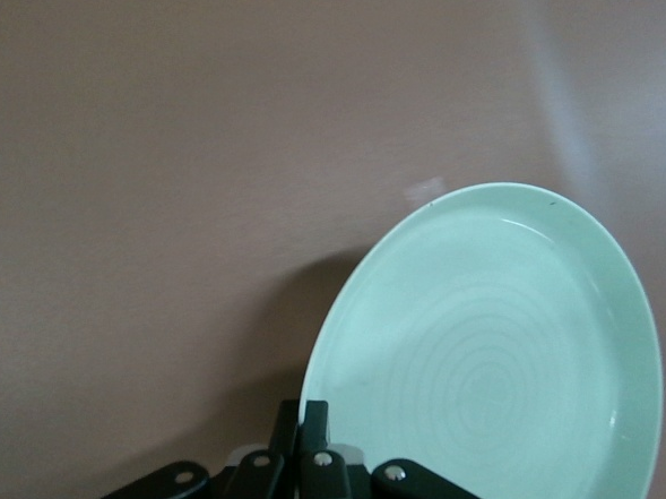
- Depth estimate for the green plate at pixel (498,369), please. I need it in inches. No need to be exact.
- 7 in
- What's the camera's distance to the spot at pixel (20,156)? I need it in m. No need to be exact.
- 0.18 m
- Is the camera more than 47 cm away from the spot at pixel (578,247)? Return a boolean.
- false
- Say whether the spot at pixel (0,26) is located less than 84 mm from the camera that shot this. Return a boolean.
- false
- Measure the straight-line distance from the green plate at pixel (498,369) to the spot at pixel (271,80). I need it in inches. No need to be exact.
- 7 in
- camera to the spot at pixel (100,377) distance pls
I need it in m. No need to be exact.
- 0.18 m
